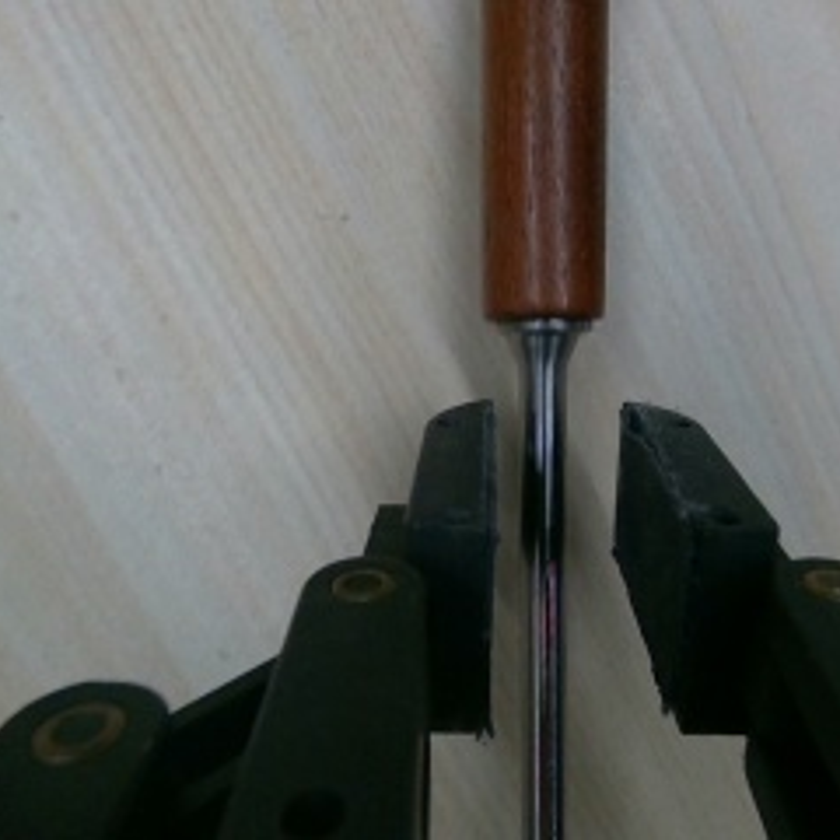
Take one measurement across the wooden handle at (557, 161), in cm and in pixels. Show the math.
True size ≈ 1.4 cm
Opposite edges: (484, 161), (603, 161)
Size in pixels = 603 − 484 = 119 px
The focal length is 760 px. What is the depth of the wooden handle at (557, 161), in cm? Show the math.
Depth = focal length × true size / size in pixels = 760 × 1.4 / 119 = 8.9 cm
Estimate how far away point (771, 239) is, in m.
0.124
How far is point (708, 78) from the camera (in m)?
0.121
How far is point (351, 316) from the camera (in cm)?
11.7
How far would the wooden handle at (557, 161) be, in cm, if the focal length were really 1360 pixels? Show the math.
Depth = focal length × true size / size in pixels = 1360 × 1.4 / 119 = 16.0 cm
